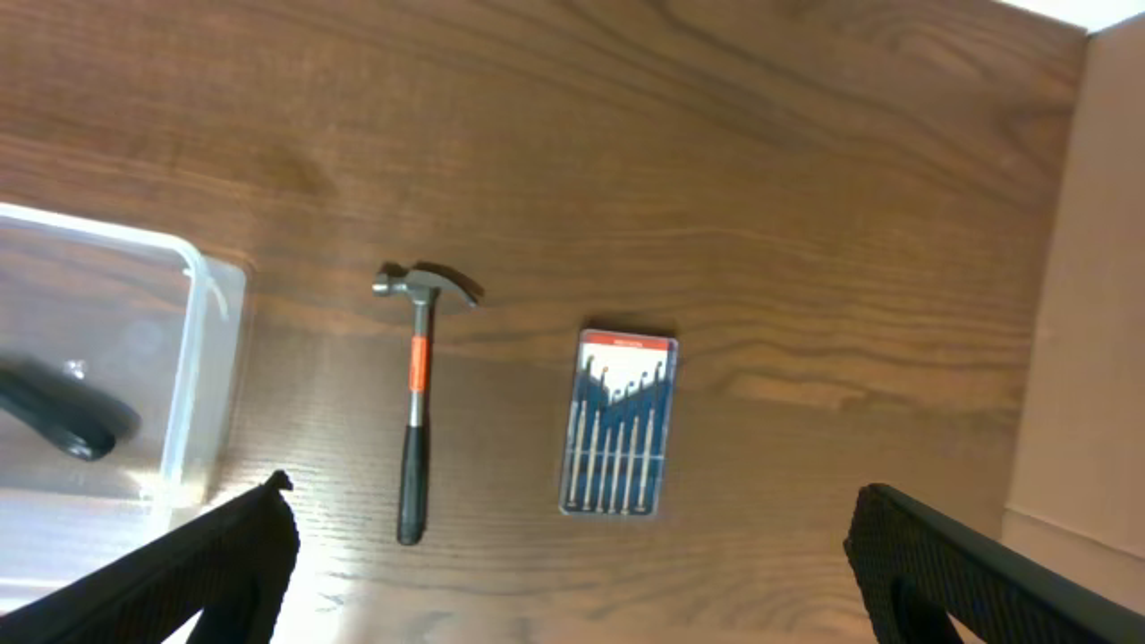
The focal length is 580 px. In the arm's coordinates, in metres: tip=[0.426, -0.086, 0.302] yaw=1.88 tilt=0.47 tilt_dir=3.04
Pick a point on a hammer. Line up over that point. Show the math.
Hammer: at (419, 285)
Where the gripper would land: (477, 370)
Offset right in the image ≈ -0.039 m
Offset up in the image ≈ 0.058 m
Image right, in the arm's axes = (cos(yaw), sin(yaw)) = (cos(1.88), sin(1.88)) = (-0.304, 0.953)
Image up, in the arm's axes = (-sin(yaw), cos(yaw)) = (-0.953, -0.304)
Move = offset right × image right + offset up × image up = -0.039 × (-0.304, 0.953) + 0.058 × (-0.953, -0.304) = (-0.043, -0.055) m
Goal = tip + move = (0.426, -0.086) + (-0.043, -0.055) = (0.383, -0.141) m
Length of the move = √((-0.043)² + (-0.055)²) = 0.070 m
Lined up before moving (within 0.02 m)? 0.070 ≥ 0.02, so no
